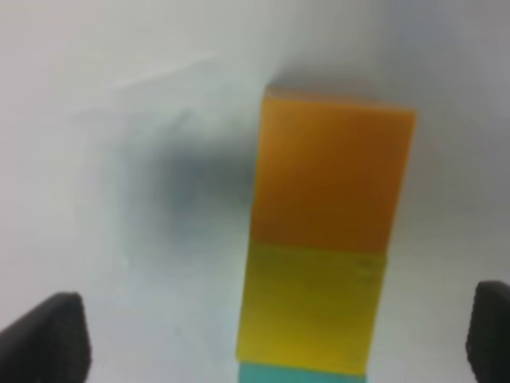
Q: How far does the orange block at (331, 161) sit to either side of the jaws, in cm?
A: Something like 2 cm right.
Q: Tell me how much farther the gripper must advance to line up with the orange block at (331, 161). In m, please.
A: Estimated 0.02 m.
